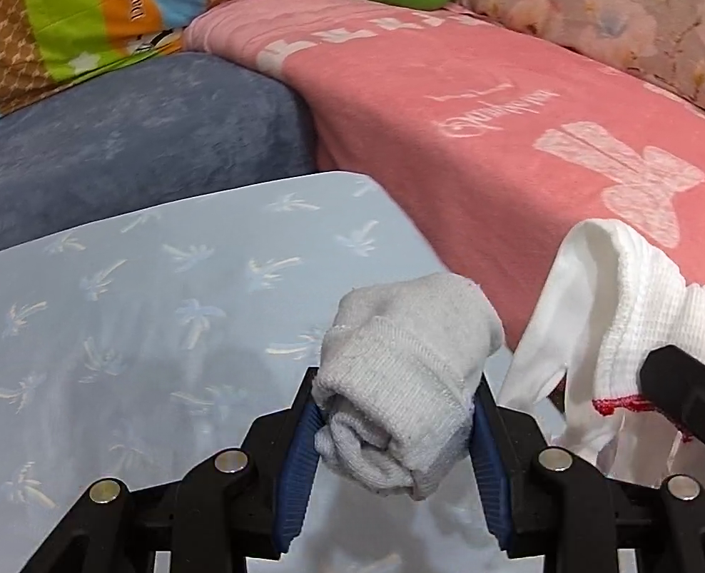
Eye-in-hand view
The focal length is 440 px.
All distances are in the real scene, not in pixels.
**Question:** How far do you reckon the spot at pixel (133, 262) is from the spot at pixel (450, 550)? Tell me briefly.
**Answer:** Close to 354mm.

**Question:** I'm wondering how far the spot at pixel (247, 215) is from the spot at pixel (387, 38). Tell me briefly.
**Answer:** Around 515mm, point to point.

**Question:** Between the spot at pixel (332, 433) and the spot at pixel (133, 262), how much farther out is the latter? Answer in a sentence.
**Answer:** Depth difference is 284mm.

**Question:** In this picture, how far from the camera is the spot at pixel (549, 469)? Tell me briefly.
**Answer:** Looks like 67mm.

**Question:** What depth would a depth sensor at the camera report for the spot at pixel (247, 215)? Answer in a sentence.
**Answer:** I'd estimate 434mm.

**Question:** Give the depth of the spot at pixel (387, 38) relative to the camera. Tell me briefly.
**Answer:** Maybe 727mm.

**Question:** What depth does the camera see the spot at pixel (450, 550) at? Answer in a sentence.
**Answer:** The camera is 229mm from the spot at pixel (450, 550).

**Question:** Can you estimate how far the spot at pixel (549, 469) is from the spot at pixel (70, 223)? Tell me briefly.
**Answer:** Approximately 600mm.

